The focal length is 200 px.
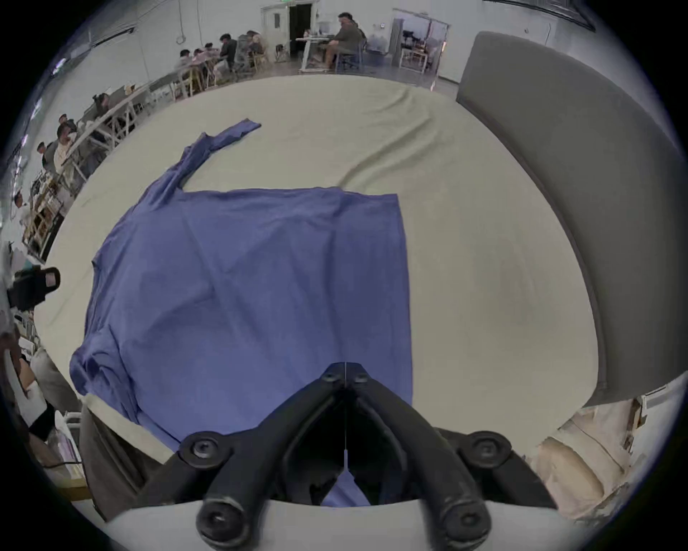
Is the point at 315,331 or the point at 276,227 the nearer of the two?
the point at 315,331

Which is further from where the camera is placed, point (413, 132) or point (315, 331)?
point (413, 132)

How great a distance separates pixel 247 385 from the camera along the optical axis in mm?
170

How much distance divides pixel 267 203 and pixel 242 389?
238 mm

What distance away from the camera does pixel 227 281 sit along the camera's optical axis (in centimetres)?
21.3

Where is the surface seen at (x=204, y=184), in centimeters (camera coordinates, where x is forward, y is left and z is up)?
(28.5, 25.0, 16.2)

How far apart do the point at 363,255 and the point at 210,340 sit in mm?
201

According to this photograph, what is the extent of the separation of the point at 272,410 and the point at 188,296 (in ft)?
0.535

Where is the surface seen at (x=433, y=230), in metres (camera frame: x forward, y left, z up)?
(0.266, -0.126, 0.064)

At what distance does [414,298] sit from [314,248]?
129 millimetres

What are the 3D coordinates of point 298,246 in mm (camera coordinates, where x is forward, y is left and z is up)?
(237, 54, 35)

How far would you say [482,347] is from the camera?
19.9 cm

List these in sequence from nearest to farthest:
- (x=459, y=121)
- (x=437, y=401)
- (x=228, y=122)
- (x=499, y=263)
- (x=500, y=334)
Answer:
1. (x=437, y=401)
2. (x=500, y=334)
3. (x=499, y=263)
4. (x=228, y=122)
5. (x=459, y=121)

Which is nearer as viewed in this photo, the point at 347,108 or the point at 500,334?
the point at 500,334

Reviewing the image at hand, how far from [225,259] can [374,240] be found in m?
0.188

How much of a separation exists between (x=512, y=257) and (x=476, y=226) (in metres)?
0.082

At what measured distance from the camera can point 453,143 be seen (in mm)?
407

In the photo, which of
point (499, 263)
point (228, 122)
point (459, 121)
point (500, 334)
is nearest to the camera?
point (500, 334)

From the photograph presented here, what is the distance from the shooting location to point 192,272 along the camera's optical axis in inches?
8.42

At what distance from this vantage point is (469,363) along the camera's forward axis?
0.626ft

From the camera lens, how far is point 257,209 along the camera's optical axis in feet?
0.856

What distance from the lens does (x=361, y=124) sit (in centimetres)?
39.6

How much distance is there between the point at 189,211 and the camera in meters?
0.256
